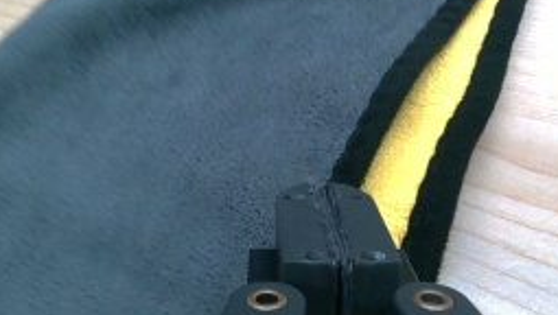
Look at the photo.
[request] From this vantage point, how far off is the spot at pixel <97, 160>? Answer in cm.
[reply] Approx. 17.7 centimetres.
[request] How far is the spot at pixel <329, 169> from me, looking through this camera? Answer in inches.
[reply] Approx. 6.2 inches.
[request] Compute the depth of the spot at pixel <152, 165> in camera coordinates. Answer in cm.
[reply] Approx. 17.1 centimetres.
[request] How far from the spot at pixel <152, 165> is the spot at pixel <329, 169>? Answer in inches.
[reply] Approx. 2.5 inches.
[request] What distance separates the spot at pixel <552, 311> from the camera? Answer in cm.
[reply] Approx. 11.9 centimetres.
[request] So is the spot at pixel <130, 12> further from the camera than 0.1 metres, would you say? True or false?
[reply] True.
